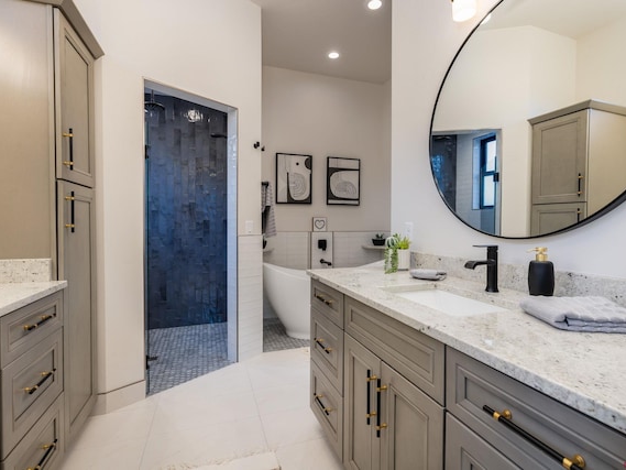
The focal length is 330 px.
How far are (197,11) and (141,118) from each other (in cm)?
100

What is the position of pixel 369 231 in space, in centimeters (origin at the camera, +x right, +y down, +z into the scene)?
(76, -4, 439)

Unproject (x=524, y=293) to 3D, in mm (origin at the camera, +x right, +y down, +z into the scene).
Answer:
(837, 231, 1291)

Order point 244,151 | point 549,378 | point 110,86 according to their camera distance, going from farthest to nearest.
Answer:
point 244,151, point 110,86, point 549,378

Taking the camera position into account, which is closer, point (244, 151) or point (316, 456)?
point (316, 456)

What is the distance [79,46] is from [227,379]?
231cm

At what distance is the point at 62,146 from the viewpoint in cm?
154

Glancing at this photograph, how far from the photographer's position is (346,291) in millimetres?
1385

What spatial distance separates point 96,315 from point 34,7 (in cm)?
159

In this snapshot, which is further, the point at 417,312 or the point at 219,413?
the point at 219,413

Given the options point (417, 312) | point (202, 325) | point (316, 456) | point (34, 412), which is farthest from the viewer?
point (202, 325)

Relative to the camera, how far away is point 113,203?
2059 mm

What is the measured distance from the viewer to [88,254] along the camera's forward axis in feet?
6.13

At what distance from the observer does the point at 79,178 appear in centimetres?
173

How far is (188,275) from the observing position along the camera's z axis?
376cm

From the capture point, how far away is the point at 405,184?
6.91ft

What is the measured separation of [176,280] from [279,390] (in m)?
2.00

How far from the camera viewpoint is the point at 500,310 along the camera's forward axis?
1075mm

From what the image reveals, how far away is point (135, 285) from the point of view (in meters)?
2.18

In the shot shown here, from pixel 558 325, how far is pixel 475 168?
0.94 m

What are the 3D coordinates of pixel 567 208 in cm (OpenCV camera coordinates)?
(90, -9, 115)

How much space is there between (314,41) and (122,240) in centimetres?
270

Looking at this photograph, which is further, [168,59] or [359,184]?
[359,184]
